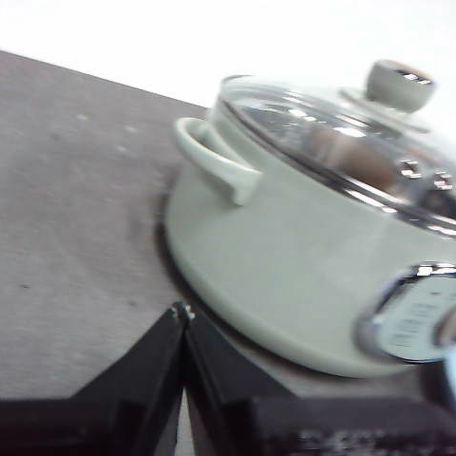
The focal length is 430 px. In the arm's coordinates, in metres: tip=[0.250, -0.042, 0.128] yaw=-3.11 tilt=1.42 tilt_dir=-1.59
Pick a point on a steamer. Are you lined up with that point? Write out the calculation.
Steamer: at (290, 276)
Where the gripper would land, going straight down: below the image
Offset right in the image ~ 0.082 m
Offset up in the image ~ 0.108 m
Image right, in the arm's axes = (cos(yaw), sin(yaw)) = (cos(-3.11), sin(-3.11)) = (-1.000, -0.032)
Image up, in the arm's axes = (-sin(yaw), cos(yaw)) = (0.032, -1.000)
Move = offset right * image right + offset up * image up = 0.082 * (-1.000, -0.032) + 0.108 * (0.032, -1.000) = (-0.079, -0.111) m
Target = tip + move = (0.250, -0.042) + (-0.079, -0.111) = (0.171, -0.153) m
Distance to move = sqrt((-0.079)**2 + (-0.111)**2) = 0.136 m
Lined up (within 0.02 m)? 0.136 >= 0.02, so no
